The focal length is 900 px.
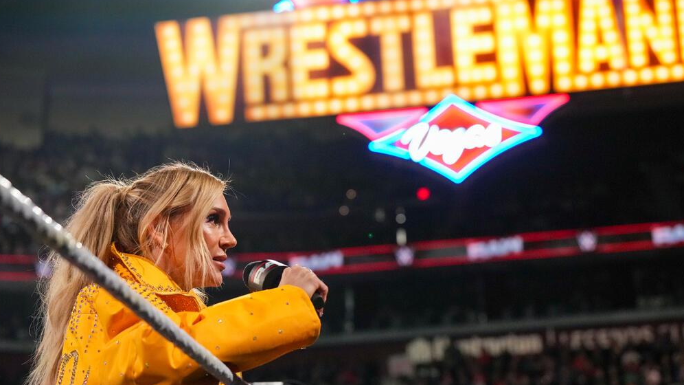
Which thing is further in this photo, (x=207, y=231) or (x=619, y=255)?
(x=619, y=255)

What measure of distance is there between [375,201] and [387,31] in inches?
326

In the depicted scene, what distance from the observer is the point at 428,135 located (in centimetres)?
1095

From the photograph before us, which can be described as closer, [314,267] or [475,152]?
[475,152]

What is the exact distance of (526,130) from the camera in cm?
1089

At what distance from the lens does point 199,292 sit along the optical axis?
2162mm

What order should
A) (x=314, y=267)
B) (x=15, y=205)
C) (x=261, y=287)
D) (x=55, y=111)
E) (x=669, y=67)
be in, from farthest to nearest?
1. (x=55, y=111)
2. (x=314, y=267)
3. (x=669, y=67)
4. (x=261, y=287)
5. (x=15, y=205)

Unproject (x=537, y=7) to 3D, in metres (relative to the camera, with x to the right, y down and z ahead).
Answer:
(2.39, -2.26, 10.96)

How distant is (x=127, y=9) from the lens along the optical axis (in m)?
17.6

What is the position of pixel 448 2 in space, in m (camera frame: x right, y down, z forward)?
(1.32, -2.36, 11.18)

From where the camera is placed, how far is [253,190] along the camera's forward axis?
19.5m

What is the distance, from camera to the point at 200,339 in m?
1.50

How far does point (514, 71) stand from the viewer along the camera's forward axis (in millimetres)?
10939

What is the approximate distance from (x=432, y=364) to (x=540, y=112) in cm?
717

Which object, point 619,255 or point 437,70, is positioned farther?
point 619,255

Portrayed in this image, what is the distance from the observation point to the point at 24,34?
19.6 meters

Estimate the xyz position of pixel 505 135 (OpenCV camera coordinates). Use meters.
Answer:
(1.98, -0.69, 10.90)

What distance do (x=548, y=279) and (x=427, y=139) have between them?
9.09 m

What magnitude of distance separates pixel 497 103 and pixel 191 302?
9.47 metres

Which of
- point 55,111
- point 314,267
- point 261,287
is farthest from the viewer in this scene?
point 55,111

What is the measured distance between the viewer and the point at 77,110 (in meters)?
21.5

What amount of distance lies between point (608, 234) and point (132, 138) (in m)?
10.4

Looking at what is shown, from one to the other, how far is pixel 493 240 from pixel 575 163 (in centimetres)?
503
